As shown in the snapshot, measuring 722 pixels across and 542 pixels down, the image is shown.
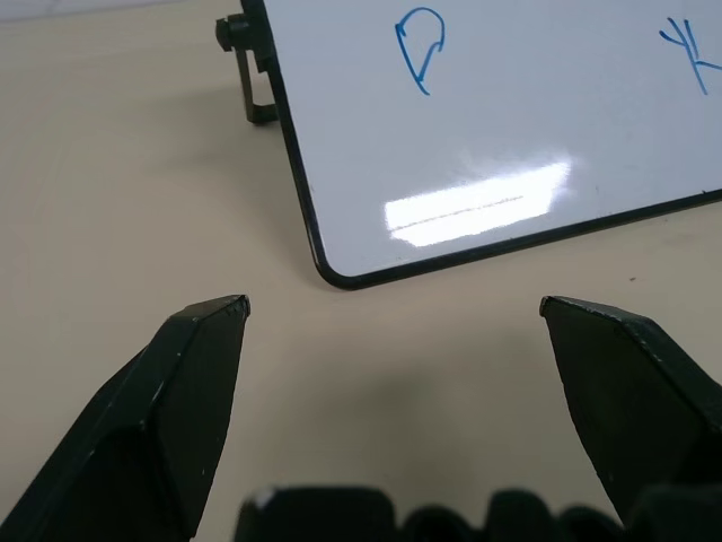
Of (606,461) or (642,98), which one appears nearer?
(606,461)

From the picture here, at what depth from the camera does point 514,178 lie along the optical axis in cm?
18.5

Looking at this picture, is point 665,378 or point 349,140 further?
point 349,140

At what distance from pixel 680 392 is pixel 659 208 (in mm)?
162

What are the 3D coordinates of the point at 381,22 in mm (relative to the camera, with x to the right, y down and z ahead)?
(9, -107, 188)

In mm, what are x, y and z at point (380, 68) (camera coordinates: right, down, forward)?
(8, -86, 185)

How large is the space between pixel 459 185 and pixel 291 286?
0.08 metres

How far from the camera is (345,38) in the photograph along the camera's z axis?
0.18m

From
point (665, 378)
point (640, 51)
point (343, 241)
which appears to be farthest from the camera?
point (640, 51)

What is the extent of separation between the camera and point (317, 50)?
0.18 meters

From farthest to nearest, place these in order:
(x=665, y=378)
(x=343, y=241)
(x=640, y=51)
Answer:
(x=640, y=51) > (x=343, y=241) > (x=665, y=378)

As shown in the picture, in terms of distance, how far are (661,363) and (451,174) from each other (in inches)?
5.03

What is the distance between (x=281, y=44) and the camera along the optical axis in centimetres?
18.1

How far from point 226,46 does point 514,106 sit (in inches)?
4.82

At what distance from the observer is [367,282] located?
0.557 feet

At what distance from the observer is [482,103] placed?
0.19 m

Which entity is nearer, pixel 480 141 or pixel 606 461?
pixel 606 461

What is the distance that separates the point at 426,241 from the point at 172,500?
13.2 centimetres

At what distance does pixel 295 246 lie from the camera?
188mm

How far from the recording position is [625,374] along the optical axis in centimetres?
7.2

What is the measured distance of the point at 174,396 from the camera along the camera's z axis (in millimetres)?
63

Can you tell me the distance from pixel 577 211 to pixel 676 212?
0.05m

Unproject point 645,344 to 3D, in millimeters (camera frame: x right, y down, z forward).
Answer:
(45, 11, 70)
